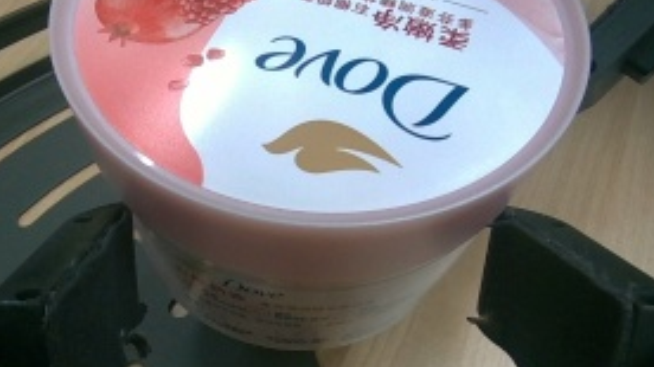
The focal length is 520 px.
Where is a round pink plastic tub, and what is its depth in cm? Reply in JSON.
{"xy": [318, 136], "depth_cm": 7.0}
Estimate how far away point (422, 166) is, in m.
0.07
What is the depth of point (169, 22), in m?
0.08
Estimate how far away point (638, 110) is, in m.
0.23
